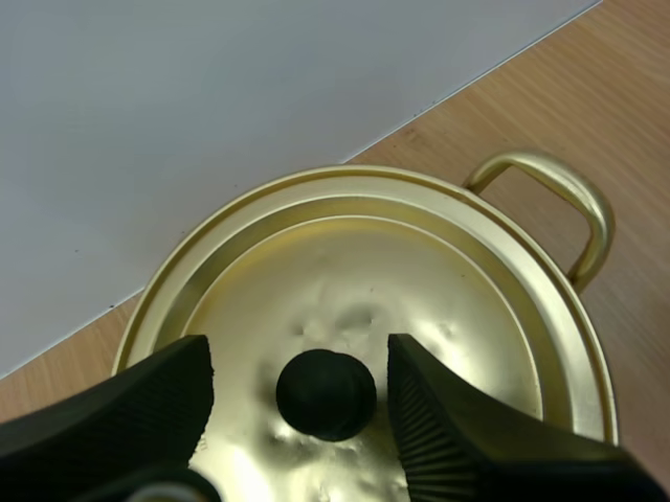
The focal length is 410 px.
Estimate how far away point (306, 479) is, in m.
0.133
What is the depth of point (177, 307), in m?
0.161
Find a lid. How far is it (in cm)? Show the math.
Pixel: (331, 258)
Opposite edges: (119, 352), (587, 317)
Apparent span = √((587 - 119)² + (352 - 317)²) = 469 px
Real span ≈ 17.2 cm
Distance = focal length · real span / apparent span = 410 · 17.2 / 469 = 15.0 cm
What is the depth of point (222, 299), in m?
0.163
